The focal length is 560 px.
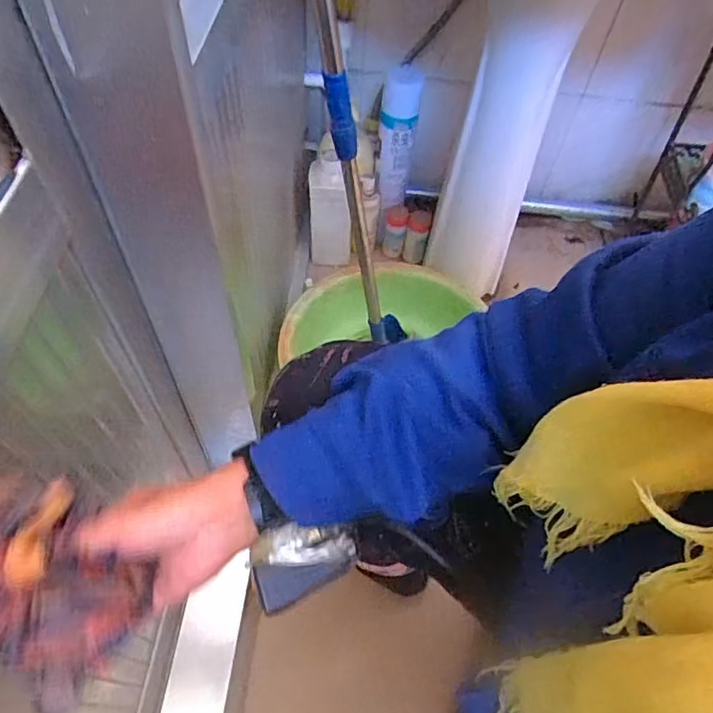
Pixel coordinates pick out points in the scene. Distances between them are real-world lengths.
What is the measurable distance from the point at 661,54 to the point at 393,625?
1.103 meters

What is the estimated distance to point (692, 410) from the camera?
21.9cm

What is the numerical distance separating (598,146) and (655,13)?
0.245 m

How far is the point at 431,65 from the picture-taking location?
0.998 m

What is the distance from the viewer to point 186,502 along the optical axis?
0.364m

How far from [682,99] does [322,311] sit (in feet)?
2.783

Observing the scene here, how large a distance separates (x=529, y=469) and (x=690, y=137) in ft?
3.347

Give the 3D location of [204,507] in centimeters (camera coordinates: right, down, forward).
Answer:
(-9.8, 9.7, 36.3)

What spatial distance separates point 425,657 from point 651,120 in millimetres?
1094

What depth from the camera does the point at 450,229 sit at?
3.363 feet

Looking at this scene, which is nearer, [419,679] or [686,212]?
[419,679]

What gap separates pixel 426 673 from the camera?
0.800 metres

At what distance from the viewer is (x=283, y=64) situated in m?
0.926

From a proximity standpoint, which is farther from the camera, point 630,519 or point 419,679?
point 419,679

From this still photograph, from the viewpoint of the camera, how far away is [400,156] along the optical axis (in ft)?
3.272

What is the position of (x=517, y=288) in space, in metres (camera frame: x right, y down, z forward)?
(0.332, -0.140, 1.160)

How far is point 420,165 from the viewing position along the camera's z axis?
1111mm

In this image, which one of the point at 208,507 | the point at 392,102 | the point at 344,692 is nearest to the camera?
the point at 208,507

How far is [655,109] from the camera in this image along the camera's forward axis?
44.51 inches

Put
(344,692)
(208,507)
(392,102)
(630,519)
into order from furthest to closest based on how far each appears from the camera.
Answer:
(392,102) → (344,692) → (208,507) → (630,519)

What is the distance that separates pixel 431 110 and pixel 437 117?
0.77 inches

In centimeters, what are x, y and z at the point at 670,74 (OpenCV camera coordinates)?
(60.2, -54.0, 107.9)

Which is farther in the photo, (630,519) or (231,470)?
(231,470)
